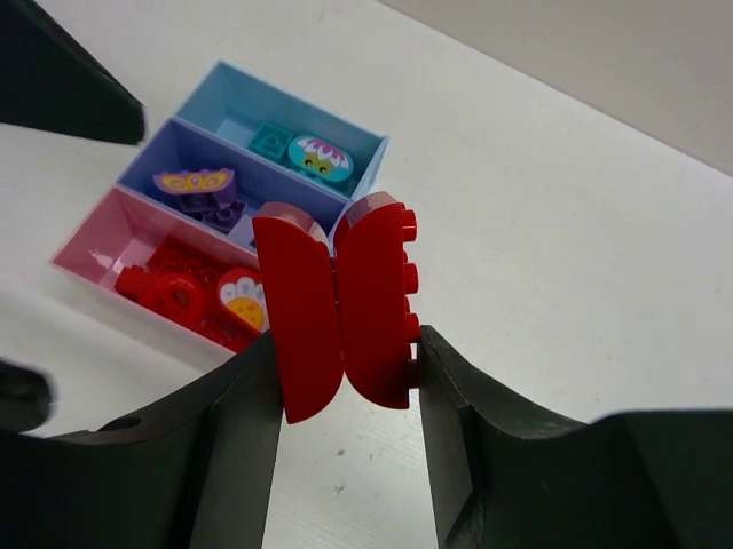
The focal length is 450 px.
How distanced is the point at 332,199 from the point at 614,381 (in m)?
0.313

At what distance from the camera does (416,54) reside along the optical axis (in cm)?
53.3

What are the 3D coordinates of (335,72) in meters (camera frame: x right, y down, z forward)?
(-0.038, -0.230, 0.504)

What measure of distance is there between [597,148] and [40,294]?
0.585 m

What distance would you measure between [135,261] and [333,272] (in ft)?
1.054

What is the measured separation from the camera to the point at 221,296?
33.5 centimetres

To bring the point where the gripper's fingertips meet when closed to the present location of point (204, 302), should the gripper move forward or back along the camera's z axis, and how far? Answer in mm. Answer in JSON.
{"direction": "forward", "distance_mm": 209}

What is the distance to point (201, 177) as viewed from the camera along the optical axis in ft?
1.196

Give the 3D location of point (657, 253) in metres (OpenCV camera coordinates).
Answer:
(0.314, -0.027, 0.487)

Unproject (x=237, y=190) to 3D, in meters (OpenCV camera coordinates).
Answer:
(-0.122, -0.082, 0.421)

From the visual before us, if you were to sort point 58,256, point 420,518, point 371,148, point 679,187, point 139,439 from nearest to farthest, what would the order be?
point 139,439
point 58,256
point 420,518
point 371,148
point 679,187

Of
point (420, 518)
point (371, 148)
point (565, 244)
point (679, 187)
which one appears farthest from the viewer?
point (679, 187)

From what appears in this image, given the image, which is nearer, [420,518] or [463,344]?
[420,518]

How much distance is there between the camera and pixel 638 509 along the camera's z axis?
0.105 ft

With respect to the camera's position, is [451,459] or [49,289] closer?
[451,459]

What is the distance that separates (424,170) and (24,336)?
15.22 inches

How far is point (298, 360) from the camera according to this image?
0.436ft

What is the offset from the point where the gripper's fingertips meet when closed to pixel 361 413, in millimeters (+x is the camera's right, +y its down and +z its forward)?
(-1, 94, 228)

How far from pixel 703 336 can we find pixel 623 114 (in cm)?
27.2

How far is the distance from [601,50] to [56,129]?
536 mm

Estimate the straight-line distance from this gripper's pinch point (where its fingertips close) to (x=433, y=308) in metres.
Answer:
0.280

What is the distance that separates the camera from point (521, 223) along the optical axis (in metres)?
0.471

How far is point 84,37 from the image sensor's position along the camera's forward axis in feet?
1.529

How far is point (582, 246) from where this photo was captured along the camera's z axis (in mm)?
474

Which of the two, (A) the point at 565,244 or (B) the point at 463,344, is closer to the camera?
(B) the point at 463,344

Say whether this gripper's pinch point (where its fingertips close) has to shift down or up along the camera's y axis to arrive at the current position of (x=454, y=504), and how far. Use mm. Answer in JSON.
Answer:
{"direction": "down", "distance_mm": 23}

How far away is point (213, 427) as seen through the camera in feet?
0.255
